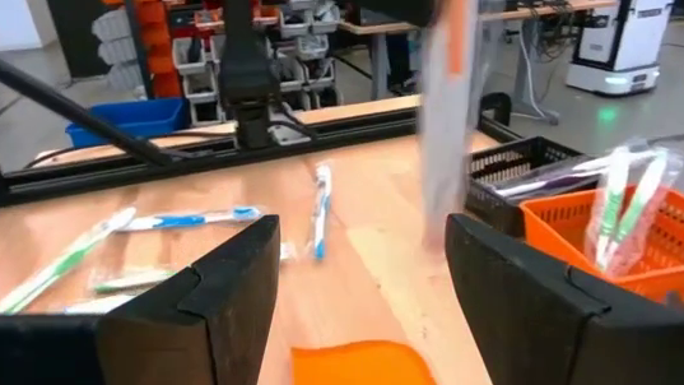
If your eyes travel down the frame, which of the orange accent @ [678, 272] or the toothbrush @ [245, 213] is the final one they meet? the orange accent
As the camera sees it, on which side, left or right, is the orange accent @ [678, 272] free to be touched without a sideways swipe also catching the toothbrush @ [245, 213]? right
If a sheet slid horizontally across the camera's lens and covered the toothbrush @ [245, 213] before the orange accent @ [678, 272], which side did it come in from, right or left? left
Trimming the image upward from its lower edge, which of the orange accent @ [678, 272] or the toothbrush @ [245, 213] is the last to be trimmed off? the toothbrush
